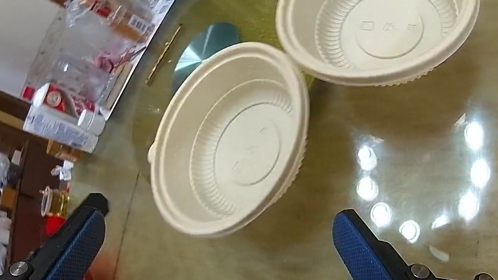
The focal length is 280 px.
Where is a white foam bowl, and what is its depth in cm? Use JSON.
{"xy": [227, 149], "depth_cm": 24.5}
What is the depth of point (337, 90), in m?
0.218
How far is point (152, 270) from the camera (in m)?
0.313
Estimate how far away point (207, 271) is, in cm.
25.3
